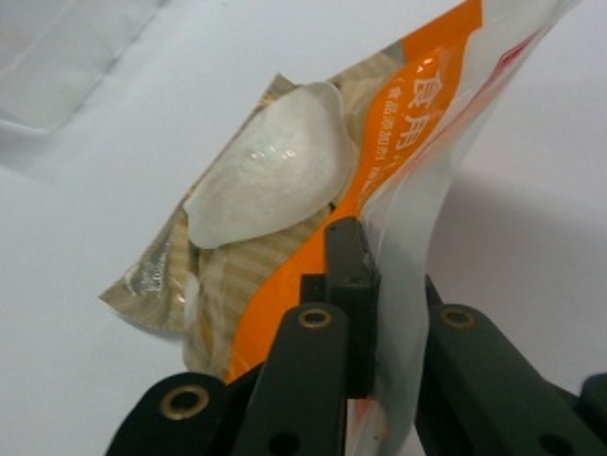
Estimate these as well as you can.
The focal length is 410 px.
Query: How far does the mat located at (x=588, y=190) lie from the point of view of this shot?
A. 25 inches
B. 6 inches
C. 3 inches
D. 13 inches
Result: B
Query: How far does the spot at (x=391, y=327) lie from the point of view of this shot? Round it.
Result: 3 inches.
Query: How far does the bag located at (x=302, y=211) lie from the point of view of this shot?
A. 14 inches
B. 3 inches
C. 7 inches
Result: C
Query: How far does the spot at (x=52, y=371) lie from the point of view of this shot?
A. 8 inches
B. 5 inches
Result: A
